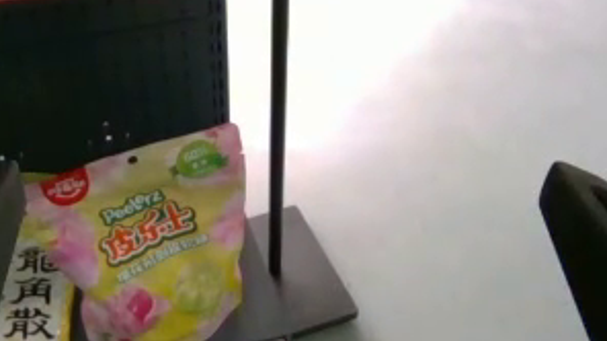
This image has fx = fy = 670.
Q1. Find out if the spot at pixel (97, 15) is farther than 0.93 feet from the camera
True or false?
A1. true

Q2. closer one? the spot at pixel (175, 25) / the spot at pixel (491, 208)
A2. the spot at pixel (175, 25)

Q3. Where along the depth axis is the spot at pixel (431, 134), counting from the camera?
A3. 5.5 feet

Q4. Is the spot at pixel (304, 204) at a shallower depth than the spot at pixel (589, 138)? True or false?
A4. true

